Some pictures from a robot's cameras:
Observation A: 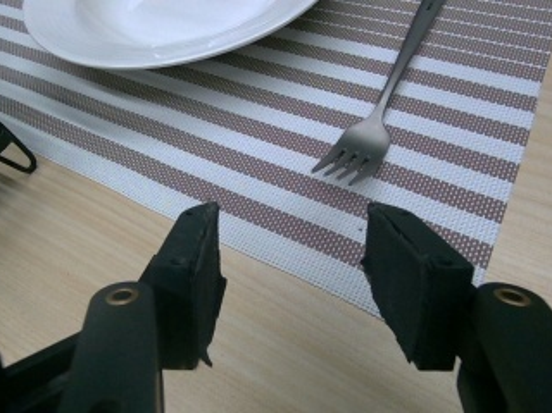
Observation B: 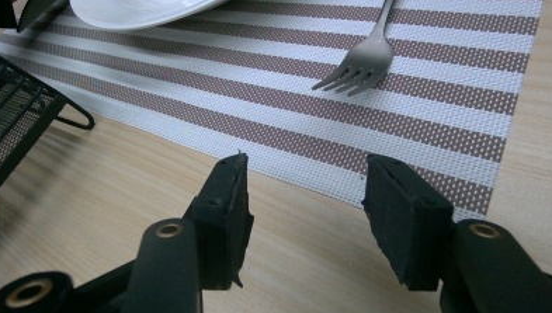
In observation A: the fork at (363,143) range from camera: 0.186 m
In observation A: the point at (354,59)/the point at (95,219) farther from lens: The point at (354,59)
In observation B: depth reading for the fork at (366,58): 0.157 m
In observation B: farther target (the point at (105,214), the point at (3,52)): The point at (3,52)
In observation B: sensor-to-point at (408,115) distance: 0.139 m
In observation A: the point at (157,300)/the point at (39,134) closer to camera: The point at (157,300)
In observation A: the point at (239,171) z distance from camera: 0.189 m
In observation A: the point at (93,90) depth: 0.233 m
